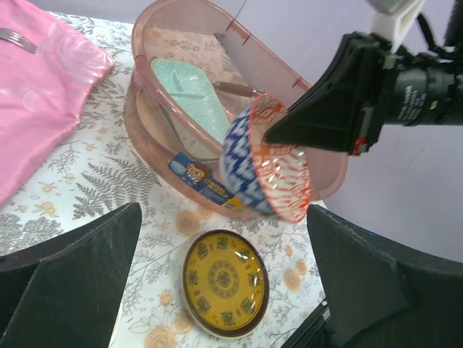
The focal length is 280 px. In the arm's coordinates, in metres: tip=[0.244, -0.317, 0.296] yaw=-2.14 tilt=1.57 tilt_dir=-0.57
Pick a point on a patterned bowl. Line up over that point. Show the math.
Patterned bowl: pixel (224, 275)
Where the gripper would land: (94, 315)
Gap right in the picture ≈ 0.167 m
Gap up in the picture ≈ 0.077 m
Picture right, in the arm's axes = (cos(yaw), sin(yaw)) = (cos(-2.14), sin(-2.14)) = (-0.539, -0.842)
Picture up, in the arm's axes = (-sin(yaw), cos(yaw)) = (0.842, -0.539)
Move = gap right × picture right + gap up × picture up = 0.167 × (-0.539, -0.842) + 0.077 × (0.842, -0.539) = (-0.025, -0.182) m
Target = tip + move = (0.244, -0.317) + (-0.025, -0.182) = (0.219, -0.499) m
Length of the move = √((-0.025)² + (-0.182)²) = 0.184 m
Lined up before moving (within 0.02 m)? 0.184 ≥ 0.02, so no
